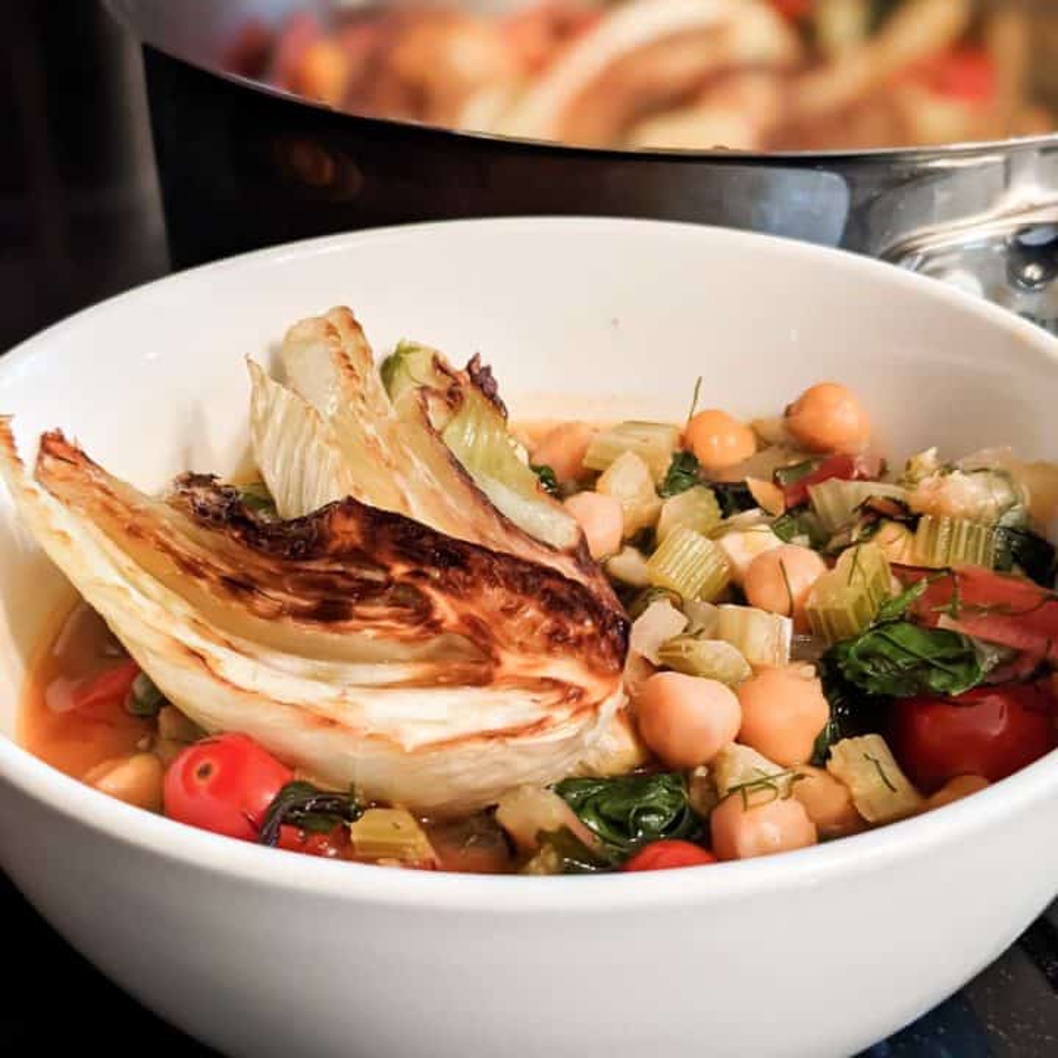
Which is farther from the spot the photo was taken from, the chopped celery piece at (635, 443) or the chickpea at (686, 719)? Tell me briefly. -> It would be the chopped celery piece.
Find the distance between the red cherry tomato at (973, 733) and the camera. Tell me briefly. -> 12.5 inches, roughly.
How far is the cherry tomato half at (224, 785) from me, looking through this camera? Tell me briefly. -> Roughly 11.7 inches.
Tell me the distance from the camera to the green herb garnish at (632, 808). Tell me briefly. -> Maybe 12.3 inches.
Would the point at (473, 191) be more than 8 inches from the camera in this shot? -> Yes
